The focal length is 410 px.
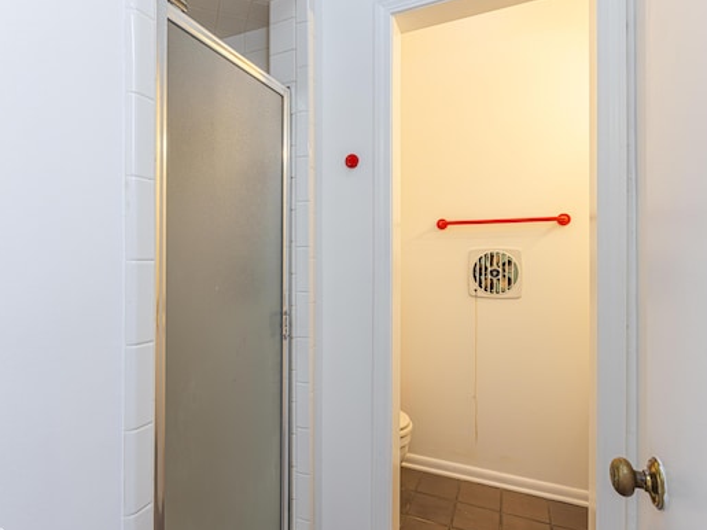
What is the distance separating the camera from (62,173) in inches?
23.0

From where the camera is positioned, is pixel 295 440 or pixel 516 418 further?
pixel 516 418

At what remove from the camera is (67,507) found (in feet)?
1.94

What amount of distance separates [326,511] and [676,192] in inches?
49.4

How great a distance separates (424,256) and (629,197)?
1364 mm

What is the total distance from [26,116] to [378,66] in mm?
976

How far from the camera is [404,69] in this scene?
2456 millimetres

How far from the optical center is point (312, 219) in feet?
4.30

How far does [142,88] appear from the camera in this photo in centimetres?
70

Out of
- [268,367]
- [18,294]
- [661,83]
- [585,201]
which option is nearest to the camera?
[18,294]

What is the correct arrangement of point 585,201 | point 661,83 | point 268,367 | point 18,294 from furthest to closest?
point 585,201 → point 268,367 → point 661,83 → point 18,294

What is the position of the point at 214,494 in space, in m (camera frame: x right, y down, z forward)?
(-0.34, 0.57, 0.99)

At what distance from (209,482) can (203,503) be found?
4cm

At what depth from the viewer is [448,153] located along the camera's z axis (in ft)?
7.59

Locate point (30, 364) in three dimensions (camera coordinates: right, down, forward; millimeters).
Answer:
(-450, 139, 542)

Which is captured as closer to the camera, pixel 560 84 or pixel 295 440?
pixel 295 440

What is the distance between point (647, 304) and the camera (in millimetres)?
730

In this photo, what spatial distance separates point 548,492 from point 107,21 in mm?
2486

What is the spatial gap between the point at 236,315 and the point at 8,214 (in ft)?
2.00

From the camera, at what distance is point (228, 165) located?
1041 mm

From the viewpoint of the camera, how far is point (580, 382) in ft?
6.73

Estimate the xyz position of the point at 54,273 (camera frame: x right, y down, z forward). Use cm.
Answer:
(-44, 1, 57)

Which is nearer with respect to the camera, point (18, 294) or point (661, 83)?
point (18, 294)
